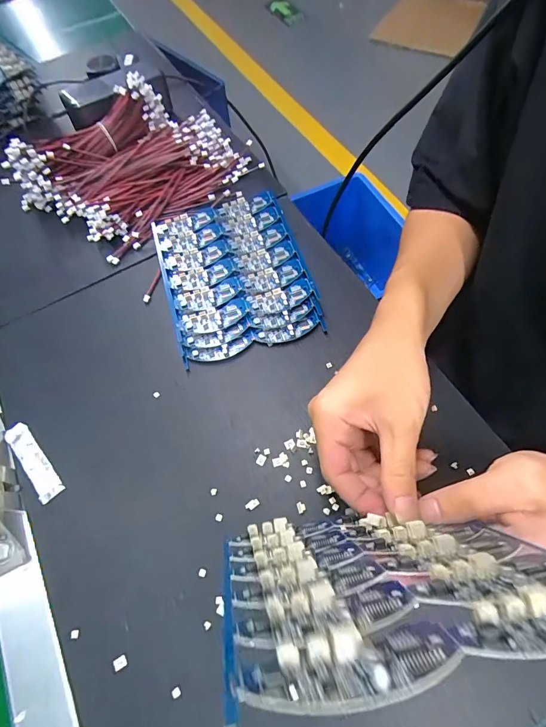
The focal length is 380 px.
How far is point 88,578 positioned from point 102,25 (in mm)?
819

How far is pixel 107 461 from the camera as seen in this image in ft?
1.059

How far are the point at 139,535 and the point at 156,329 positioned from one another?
0.190 m

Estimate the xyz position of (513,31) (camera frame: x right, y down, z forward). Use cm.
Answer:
(13.8, -19.0, 21.8)

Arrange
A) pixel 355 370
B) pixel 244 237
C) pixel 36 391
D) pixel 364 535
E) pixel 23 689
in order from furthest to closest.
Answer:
pixel 244 237 > pixel 36 391 > pixel 23 689 > pixel 355 370 > pixel 364 535

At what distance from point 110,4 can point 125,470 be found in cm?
77.2

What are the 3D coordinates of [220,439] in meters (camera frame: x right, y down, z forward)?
(-0.046, 0.066, 0.331)

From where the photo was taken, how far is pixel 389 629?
0.406 feet

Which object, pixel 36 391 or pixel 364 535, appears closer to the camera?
pixel 364 535

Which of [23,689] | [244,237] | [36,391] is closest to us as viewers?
[23,689]

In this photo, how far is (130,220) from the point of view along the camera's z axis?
1.422 ft

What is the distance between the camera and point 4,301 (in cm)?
41.0

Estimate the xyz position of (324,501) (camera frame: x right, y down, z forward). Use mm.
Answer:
(41, 108, 300)

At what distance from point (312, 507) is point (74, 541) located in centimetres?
18.7

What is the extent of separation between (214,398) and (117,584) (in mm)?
160

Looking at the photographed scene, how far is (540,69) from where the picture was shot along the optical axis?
0.714 ft

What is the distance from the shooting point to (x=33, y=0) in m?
0.666

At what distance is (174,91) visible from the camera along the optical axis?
1.802 feet

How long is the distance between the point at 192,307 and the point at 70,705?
31.1cm

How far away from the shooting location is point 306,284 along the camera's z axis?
0.370 m

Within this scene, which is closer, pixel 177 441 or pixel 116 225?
pixel 177 441

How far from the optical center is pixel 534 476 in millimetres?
197

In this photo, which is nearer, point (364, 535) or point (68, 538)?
point (364, 535)
